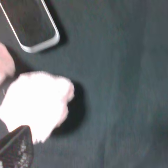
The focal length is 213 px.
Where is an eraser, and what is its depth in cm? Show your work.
Location: (29, 24)
Edge pixels: (12, 29), (49, 12)
Size in pixels = √((49 - 12)² + (29 - 12)²) = 41 px
Physical size ≈ 6.3 cm
Depth = focal length × physical size / size in pixels = 213 × 6.3 / 41 = 32.7 cm
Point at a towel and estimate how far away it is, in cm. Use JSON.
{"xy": [36, 105], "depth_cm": 28.5}
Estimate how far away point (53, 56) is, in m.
0.35
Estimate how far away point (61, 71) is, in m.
0.35
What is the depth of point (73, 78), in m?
0.36
